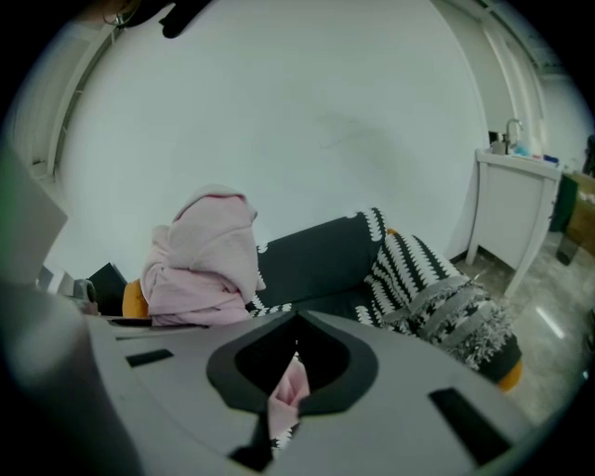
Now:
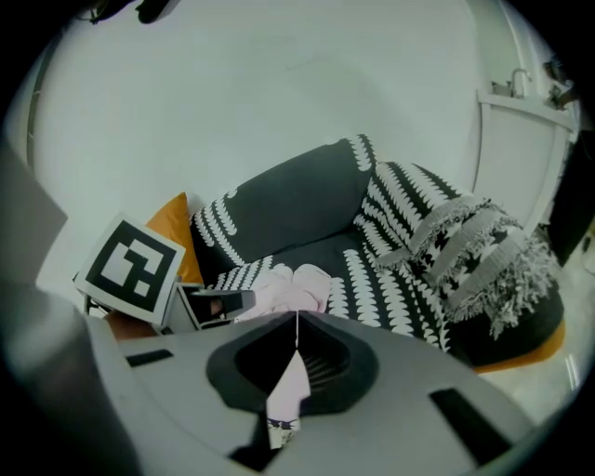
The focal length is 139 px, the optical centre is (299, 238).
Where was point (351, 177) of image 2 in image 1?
[364, 245]
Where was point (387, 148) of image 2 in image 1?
[395, 217]
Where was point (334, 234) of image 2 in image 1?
[347, 290]
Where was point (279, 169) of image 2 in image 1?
[306, 234]
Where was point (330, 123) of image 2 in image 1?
[351, 198]
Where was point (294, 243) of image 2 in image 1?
[312, 295]
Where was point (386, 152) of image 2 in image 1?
[394, 220]
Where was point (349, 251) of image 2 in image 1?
[360, 307]
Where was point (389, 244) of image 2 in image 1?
[392, 304]
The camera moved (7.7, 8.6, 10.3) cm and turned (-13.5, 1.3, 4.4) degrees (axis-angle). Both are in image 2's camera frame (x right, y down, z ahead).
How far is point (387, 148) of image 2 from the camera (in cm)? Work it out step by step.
Same point in image 1: (395, 217)
Lens distortion: too large to triangulate
Estimated depth ≈ 42.8 cm
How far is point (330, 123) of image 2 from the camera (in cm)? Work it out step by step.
Same point in image 1: (351, 198)
Lens distortion: too large to triangulate
Estimated depth ≈ 38.5 cm
